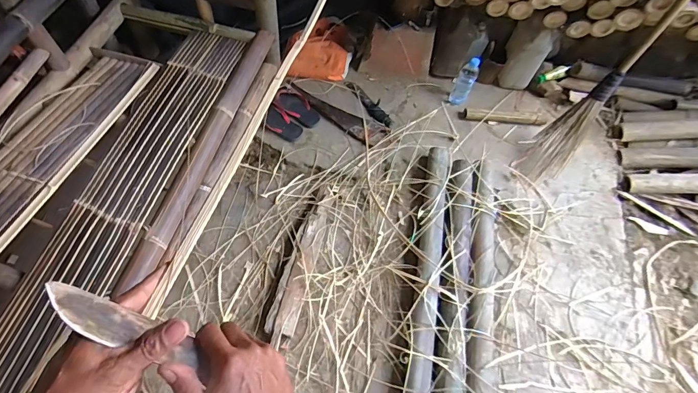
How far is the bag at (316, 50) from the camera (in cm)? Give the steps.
Edges: (287, 47), (350, 46)
Physical size: about 27.1 cm
Apparent size = sqrt((350 - 287)^2 + (47 - 46)^2) = 63 px
Focal length: about 400 px
Depth = focal length * physical size / apparent size = 400 * 27.1 / 63 = 172.1 cm
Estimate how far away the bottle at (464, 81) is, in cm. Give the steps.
Edges: (478, 56), (451, 104)
Physical size: about 21.2 cm
Apparent size = sqrt((478 - 451)^2 + (104 - 56)^2) = 55 px
Depth = focal length * physical size / apparent size = 400 * 21.2 / 55 = 154.2 cm
